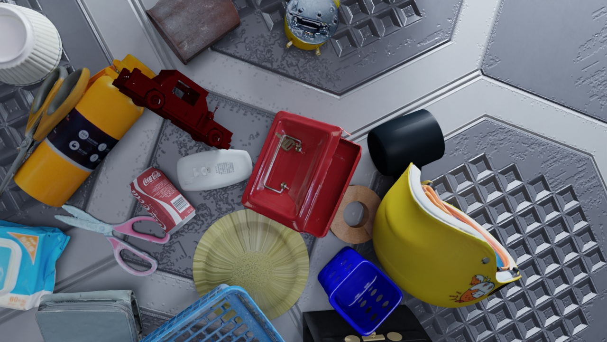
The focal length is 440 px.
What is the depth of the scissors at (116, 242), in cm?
65.6
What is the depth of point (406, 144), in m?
0.65
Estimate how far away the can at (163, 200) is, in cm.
64.8
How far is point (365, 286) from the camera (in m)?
0.62
